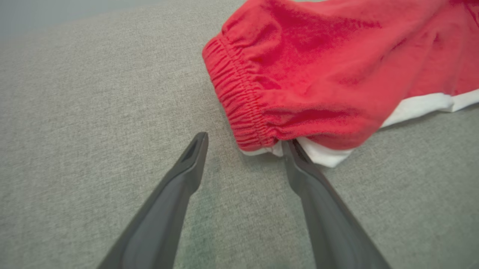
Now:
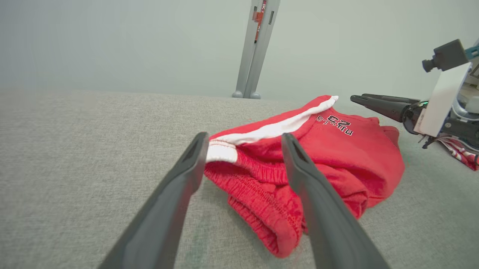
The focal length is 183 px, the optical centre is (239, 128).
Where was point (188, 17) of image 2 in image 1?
out of view
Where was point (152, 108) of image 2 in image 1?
[128, 10]
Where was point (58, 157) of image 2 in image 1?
[66, 45]
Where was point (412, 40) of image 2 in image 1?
out of view
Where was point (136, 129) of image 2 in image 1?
[118, 21]
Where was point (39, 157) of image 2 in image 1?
[52, 48]
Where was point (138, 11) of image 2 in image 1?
out of view
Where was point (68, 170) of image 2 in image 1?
[75, 48]
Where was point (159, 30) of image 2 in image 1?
out of view
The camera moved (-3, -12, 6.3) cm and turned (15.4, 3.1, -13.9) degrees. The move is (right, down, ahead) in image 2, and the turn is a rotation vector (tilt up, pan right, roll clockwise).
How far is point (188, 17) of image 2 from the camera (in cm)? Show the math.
In image 1: out of view, so can't triangulate
Depth by eye ≈ 48.5 cm
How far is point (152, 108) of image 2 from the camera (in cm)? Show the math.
In image 1: (128, 10)
Lens distortion: too large to triangulate
Depth by eye ≈ 25.7 cm
